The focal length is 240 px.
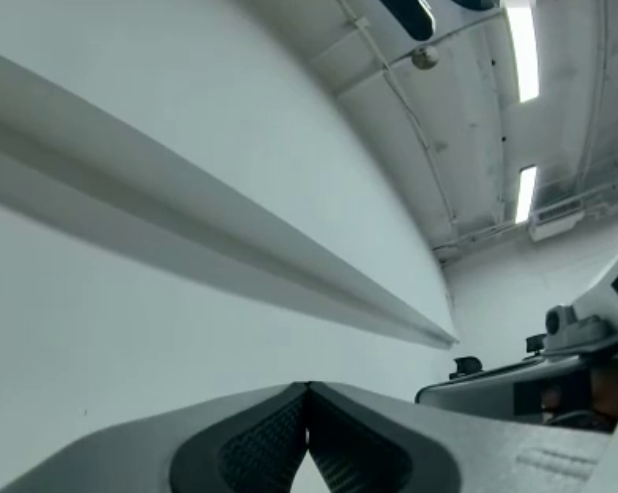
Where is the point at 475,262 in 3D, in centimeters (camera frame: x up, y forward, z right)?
(-26.4, 414.8, 331.1)

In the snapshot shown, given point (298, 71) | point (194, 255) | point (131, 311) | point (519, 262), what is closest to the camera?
point (131, 311)

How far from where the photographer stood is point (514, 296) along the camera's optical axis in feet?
11.532

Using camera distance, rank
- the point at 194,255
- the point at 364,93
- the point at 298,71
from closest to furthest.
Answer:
1. the point at 194,255
2. the point at 298,71
3. the point at 364,93

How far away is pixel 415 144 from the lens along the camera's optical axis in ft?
7.400

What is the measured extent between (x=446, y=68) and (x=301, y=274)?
2.313 meters

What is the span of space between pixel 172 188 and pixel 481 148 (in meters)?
3.275

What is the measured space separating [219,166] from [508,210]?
4.837m

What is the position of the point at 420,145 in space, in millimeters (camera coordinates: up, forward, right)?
(1061, 2251, 1137)

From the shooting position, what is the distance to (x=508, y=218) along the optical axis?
366.8 centimetres

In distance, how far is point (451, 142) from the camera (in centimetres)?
239.2

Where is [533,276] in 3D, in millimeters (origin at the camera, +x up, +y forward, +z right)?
(-476, 3435, 4221)

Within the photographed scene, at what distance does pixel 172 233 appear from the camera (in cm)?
49.8

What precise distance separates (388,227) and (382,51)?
4.553ft

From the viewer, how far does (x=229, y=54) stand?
2.226 feet

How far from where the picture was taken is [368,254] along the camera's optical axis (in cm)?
99.3

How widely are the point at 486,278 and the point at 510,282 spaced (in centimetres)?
46.6

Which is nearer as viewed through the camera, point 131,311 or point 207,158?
point 131,311

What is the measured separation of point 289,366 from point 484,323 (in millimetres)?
4598

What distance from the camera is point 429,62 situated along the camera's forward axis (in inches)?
51.79

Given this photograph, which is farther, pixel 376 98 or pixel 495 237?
pixel 495 237

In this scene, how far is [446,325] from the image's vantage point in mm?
2465

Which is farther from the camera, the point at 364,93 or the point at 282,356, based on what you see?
the point at 364,93
